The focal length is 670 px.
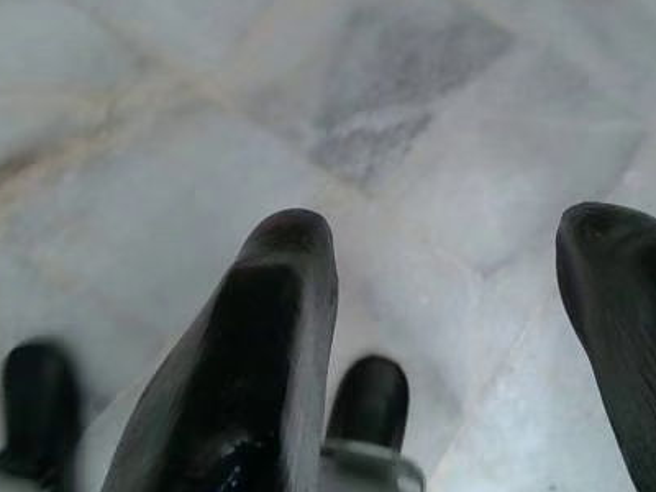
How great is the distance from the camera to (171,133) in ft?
2.282

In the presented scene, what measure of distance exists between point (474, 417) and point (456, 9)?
0.427 m

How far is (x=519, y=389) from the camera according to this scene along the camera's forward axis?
657 mm

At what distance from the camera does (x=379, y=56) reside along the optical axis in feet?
2.296

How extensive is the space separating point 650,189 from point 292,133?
382 millimetres

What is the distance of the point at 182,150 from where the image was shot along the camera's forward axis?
2.274 feet

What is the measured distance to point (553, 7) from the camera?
710mm

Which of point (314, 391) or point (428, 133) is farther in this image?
point (428, 133)

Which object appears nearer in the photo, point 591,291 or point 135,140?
point 591,291

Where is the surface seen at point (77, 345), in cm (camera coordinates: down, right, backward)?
(9.4, -23.9, -67.4)

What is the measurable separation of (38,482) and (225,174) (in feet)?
1.039

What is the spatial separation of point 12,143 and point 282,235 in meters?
0.696

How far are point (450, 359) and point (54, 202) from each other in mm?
423

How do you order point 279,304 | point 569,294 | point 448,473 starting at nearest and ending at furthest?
point 279,304 < point 569,294 < point 448,473

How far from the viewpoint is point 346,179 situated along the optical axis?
0.686 metres

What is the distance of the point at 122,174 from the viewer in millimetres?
692

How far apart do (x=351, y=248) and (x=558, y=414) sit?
0.258m

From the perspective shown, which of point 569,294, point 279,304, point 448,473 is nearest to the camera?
point 279,304

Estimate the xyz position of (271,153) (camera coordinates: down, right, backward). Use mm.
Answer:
(-96, -58, -691)

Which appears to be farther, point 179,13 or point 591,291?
point 179,13

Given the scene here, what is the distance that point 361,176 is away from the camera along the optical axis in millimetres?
686

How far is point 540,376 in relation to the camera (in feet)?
2.160

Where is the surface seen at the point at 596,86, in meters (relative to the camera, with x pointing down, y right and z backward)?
(-0.173, 0.292, -0.697)
